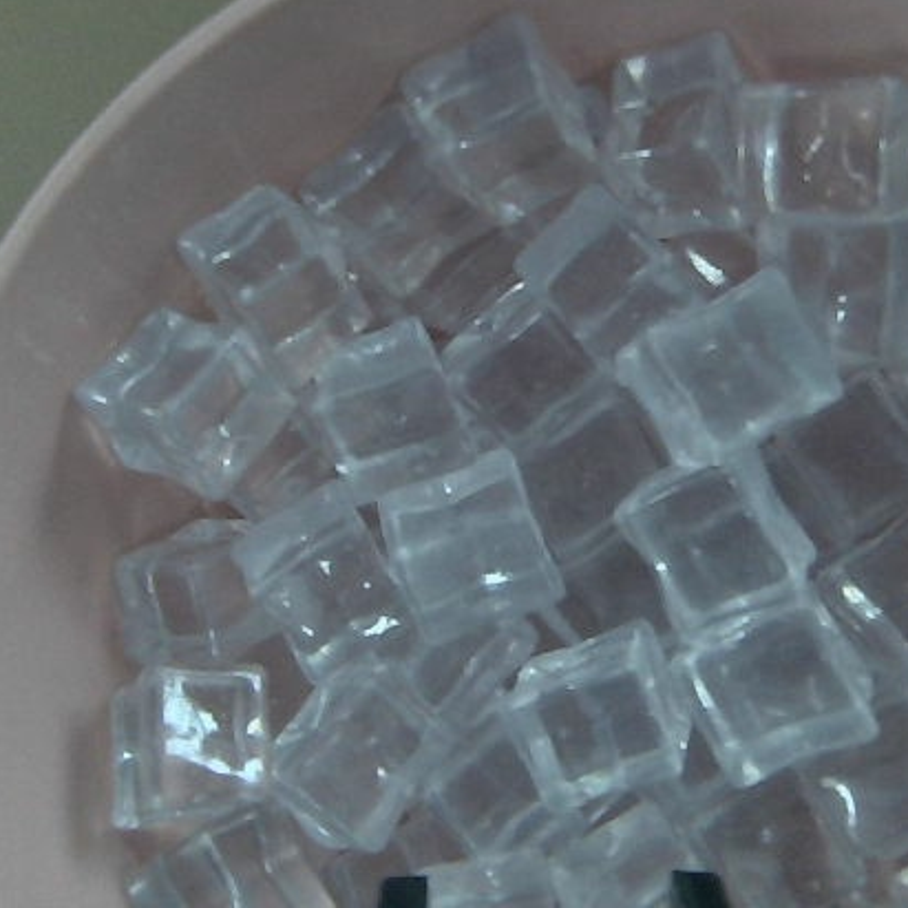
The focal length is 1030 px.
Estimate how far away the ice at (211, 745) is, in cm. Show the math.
Real size ≈ 2.6 cm
Opposite edges: (114, 747), (271, 744)
Apparent size = √((271 − 114)² + (747 − 744)²) = 157 px
Depth = focal length × real size / apparent size = 1030 × 2.6 / 157 = 17.1 cm
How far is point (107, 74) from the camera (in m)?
0.238
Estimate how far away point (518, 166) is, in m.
0.165
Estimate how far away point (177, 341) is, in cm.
16.3
